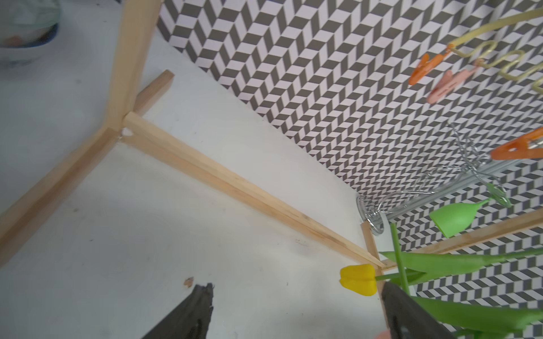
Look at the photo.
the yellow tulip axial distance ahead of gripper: 9.8 centimetres.
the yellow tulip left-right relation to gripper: Right.
